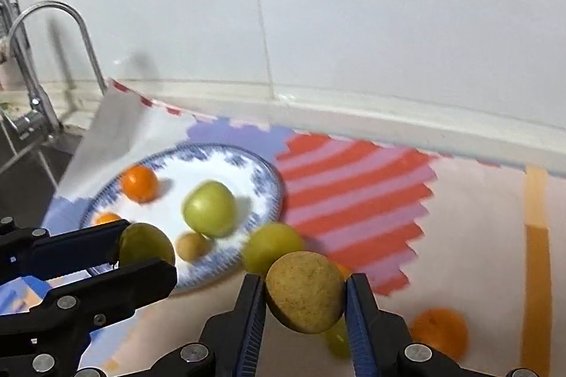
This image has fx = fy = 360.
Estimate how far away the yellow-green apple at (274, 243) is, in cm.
26.3
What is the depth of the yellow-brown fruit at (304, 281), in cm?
11.7
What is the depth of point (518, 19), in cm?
26.7
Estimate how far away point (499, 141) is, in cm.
33.6
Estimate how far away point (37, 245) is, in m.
0.124
